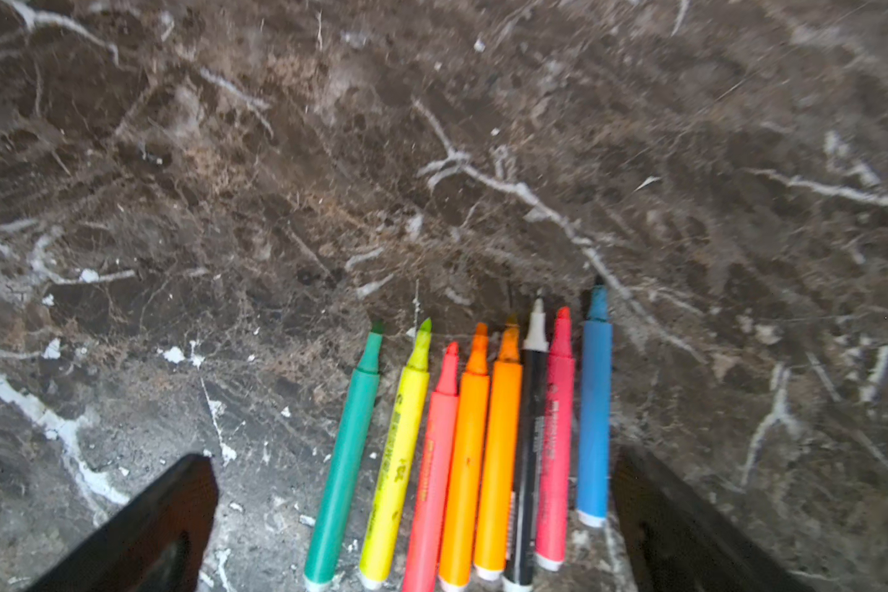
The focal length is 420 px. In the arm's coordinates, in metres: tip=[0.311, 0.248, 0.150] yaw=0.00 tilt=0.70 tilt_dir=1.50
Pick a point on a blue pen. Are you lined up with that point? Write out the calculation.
Blue pen: at (599, 332)
Going straight down, the gripper lands at: (398, 398)
Error right in the picture ≈ 0.112 m
Error up in the picture ≈ 0.034 m
Picture right, in the arm's axes = (cos(yaw), sin(yaw)) = (cos(0.00), sin(0.00)) = (1.000, 0.000)
Picture up, in the arm's axes = (-sin(yaw), cos(yaw)) = (0.000, 1.000)
Move = error right × picture right + error up × picture up = 0.112 × (1.000, 0.000) + 0.034 × (0.000, 1.000) = (0.112, 0.034) m
Goal = tip + move = (0.311, 0.248) + (0.112, 0.034) = (0.423, 0.282) m
Distance to move = √(0.112² + 0.034²) = 0.117 m
Lined up (within 0.02 m)? 0.117 ≥ 0.02, so no
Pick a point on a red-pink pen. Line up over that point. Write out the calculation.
Red-pink pen: at (442, 410)
Going straight down, the gripper lands at: (398, 398)
Error right in the picture ≈ 0.024 m
Error up in the picture ≈ -0.005 m
Picture right, in the arm's axes = (cos(yaw), sin(yaw)) = (cos(0.00), sin(0.00)) = (1.000, 0.000)
Picture up, in the arm's axes = (-sin(yaw), cos(yaw)) = (0.000, 1.000)
Move = error right × picture right + error up × picture up = 0.024 × (1.000, 0.000) + (-0.005) × (0.000, 1.000) = (0.024, -0.005) m
Goal = tip + move = (0.311, 0.248) + (0.024, -0.005) = (0.335, 0.243) m
Distance to move = √(0.024² + (-0.005)²) = 0.025 m
Lined up before moving (within 0.02 m)? 0.025 ≥ 0.02, so no
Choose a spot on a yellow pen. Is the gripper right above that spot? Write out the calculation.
Yellow pen: at (413, 381)
Going straight down, the gripper lands at: (398, 398)
Error right in the picture ≈ 0.008 m
Error up in the picture ≈ 0.008 m
Picture right, in the arm's axes = (cos(yaw), sin(yaw)) = (cos(0.00), sin(0.00)) = (1.000, 0.000)
Picture up, in the arm's axes = (-sin(yaw), cos(yaw)) = (0.000, 1.000)
Move = error right × picture right + error up × picture up = 0.008 × (1.000, 0.000) + 0.008 × (0.000, 1.000) = (0.008, 0.008) m
Goal = tip + move = (0.311, 0.248) + (0.008, 0.008) = (0.319, 0.256) m
Distance to move = √(0.008² + 0.008²) = 0.011 m
Lined up (within 0.02 m)? 0.011 < 0.02, so yes
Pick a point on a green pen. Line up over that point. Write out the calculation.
Green pen: at (363, 384)
Going straight down, the gripper lands at: (398, 398)
Error right in the picture ≈ -0.018 m
Error up in the picture ≈ 0.007 m
Picture right, in the arm's axes = (cos(yaw), sin(yaw)) = (cos(0.00), sin(0.00)) = (1.000, 0.000)
Picture up, in the arm's axes = (-sin(yaw), cos(yaw)) = (0.000, 1.000)
Move = error right × picture right + error up × picture up = -0.018 × (1.000, 0.000) + 0.007 × (0.000, 1.000) = (-0.018, 0.007) m
Goal = tip + move = (0.311, 0.248) + (-0.018, 0.007) = (0.293, 0.255) m
Distance to move = √((-0.018)² + 0.007²) = 0.019 m
Lined up before moving (within 0.02 m)? 0.019 < 0.02, so yes
